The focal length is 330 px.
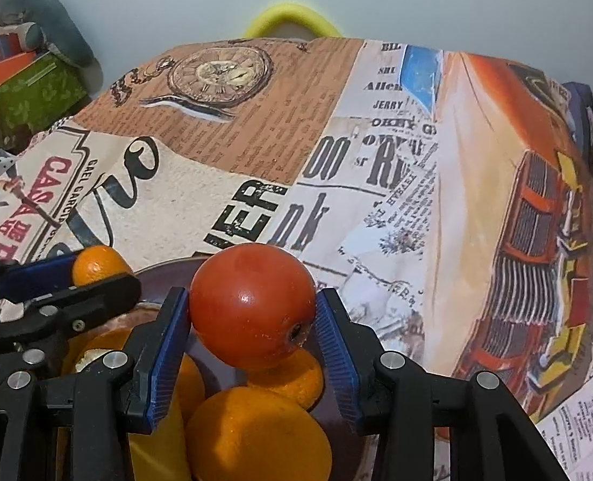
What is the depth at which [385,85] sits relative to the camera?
330mm

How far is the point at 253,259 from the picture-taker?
11.5 centimetres

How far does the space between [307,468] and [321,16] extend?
1.169 m

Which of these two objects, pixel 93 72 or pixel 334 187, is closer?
pixel 334 187

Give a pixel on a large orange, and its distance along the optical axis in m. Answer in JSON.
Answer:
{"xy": [259, 449], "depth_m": 0.101}

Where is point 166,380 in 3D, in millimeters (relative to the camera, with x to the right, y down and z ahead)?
(-33, 38, 78)

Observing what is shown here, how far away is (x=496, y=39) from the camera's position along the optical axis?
2.765ft

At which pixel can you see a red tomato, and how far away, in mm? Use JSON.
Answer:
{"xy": [251, 313], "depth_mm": 105}

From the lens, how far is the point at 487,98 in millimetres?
285

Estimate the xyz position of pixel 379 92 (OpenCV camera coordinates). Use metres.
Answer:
(0.094, -0.157, 0.327)

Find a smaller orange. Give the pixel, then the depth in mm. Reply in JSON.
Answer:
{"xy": [291, 379], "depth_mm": 145}

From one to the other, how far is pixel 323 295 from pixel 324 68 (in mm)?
341

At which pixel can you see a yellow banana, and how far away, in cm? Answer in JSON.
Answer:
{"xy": [165, 478], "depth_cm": 8.8}

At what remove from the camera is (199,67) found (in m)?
0.367

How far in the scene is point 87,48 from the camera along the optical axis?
102.9 cm

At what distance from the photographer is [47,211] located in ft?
0.888

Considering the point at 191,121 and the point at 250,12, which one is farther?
the point at 250,12

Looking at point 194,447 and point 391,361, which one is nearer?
point 391,361

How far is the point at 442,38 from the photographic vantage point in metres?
0.900

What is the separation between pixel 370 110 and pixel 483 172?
131 mm

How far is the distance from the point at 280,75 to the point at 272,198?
7.44 inches
